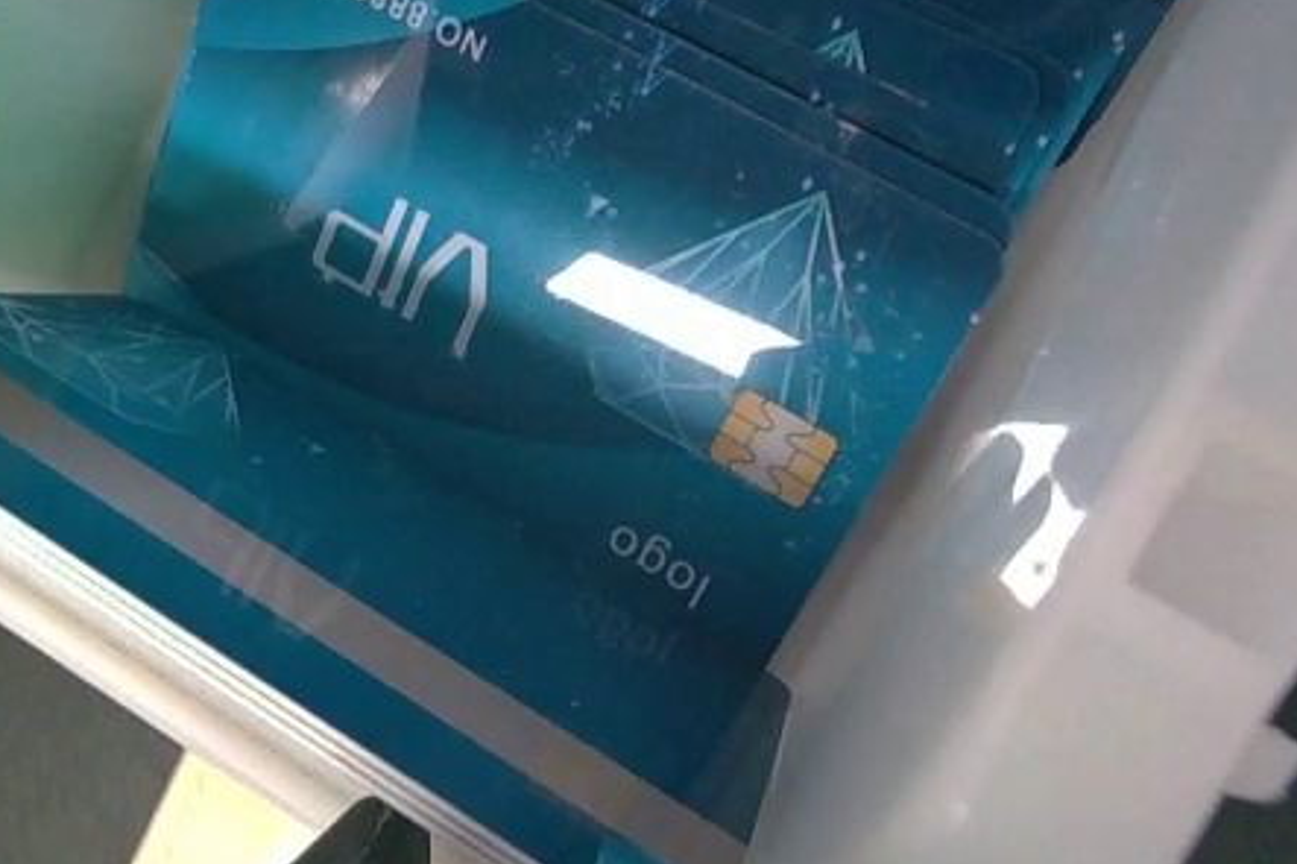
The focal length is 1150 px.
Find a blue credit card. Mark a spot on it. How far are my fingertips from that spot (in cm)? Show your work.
Where the fingertips would meet: pixel (639, 850), depth ~ 9.6 cm
Blue credit card: pixel (639, 317), depth ~ 11.2 cm
Forward = object depth - fingertip depth = 11.2 - 9.6 = 1.6 cm
Right of the fingertips ~ 0.1 cm
Down from the fingertips ~ -4.6 cm
Straight-line distance = sqrt(forward**2 + right**2 + down**2) = sqrt(1.6**2 + 0.1**2 + (-4.6)**2) = 4.9 cm
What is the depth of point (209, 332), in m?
0.126
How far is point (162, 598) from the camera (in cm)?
8.7
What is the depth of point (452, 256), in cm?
11.8
